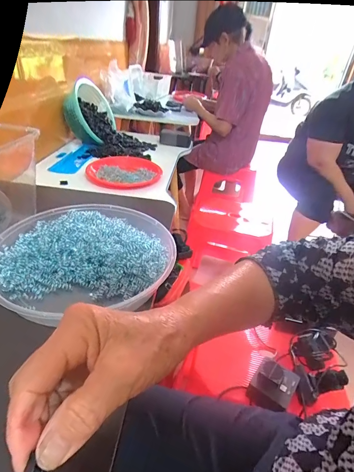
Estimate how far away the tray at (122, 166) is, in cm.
93.2
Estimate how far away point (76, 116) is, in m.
1.11
